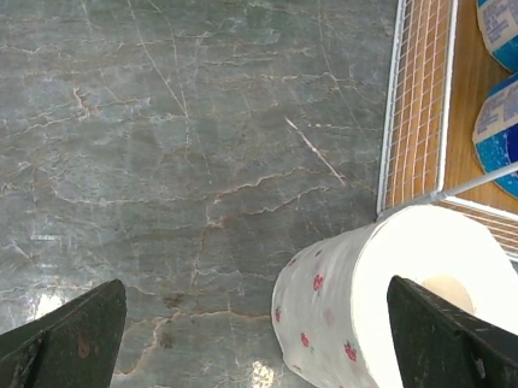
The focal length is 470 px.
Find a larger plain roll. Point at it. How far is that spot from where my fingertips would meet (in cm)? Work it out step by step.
Where the fingertips would meet: pixel (255, 291), depth ≈ 14.9 cm
Larger plain roll: pixel (330, 305), depth ≈ 24.3 cm
Forward = object depth - fingertip depth = 24.3 - 14.9 = 9.4 cm
Right of the fingertips ≈ 3.8 cm
Down from the fingertips ≈ 1.9 cm
Distance = sqrt(forward^2 + right^2 + down^2) = sqrt(9.4^2 + 3.8^2 + 1.9^2) = 10.3 cm
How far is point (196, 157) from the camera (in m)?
0.335
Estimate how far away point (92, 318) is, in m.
0.124
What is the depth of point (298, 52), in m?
0.373
